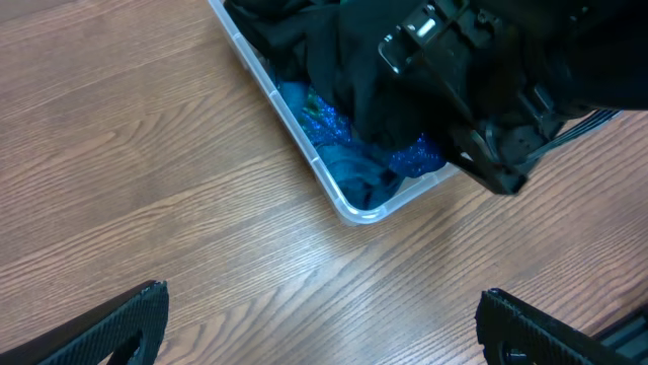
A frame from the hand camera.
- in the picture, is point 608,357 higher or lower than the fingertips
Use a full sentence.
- In the picture, point 608,357 appears lower than the fingertips.
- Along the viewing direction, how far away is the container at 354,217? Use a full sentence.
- Along the camera's viewing axis, the container at 354,217 is 281 mm out.
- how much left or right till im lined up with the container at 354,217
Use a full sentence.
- Lining my fingers up with the container at 354,217 takes a sideways move of 26 mm right.
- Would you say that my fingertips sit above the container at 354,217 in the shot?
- No.
